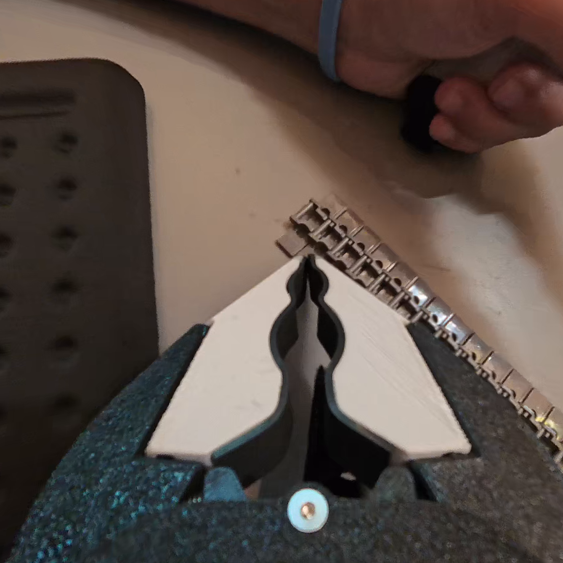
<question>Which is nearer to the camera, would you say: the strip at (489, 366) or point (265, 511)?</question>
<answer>point (265, 511)</answer>
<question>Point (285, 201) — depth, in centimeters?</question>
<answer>about 17.1 cm</answer>
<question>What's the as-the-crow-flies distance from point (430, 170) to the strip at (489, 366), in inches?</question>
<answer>about 4.1 in</answer>
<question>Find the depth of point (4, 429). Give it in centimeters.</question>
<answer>about 12.5 cm</answer>
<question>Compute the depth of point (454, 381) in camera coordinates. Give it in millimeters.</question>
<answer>about 73 mm</answer>
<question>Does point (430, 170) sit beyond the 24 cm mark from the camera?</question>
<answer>no</answer>
